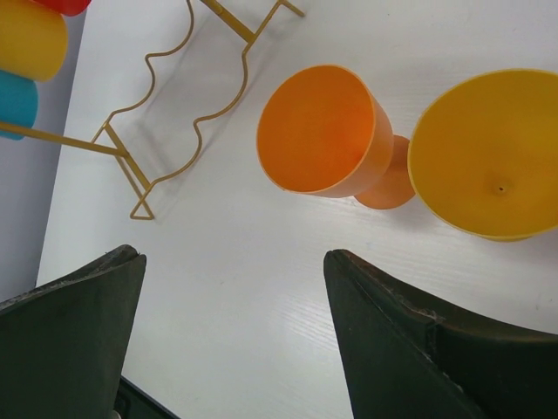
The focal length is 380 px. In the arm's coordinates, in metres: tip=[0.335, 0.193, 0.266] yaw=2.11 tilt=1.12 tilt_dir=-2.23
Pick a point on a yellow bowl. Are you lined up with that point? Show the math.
Yellow bowl: pixel (510, 157)
Where the gripper would land if it went straight down: (399, 253)
Offset right in the image ≈ 0.092 m
Offset up in the image ≈ 0.065 m
Image right, in the arm's axes = (cos(yaw), sin(yaw)) = (cos(2.11), sin(2.11)) = (-0.513, 0.858)
Image up, in the arm's axes = (-sin(yaw), cos(yaw)) = (-0.858, -0.513)
Move = offset right × image right + offset up × image up = 0.092 × (-0.513, 0.858) + 0.065 × (-0.858, -0.513) = (-0.103, 0.046) m
Target = tip + move = (0.335, 0.193) + (-0.103, 0.046) = (0.232, 0.239) m
Length of the move = √((-0.103)² + 0.046²) = 0.113 m
Lined up (within 0.02 m)? 0.113 ≥ 0.02, so no
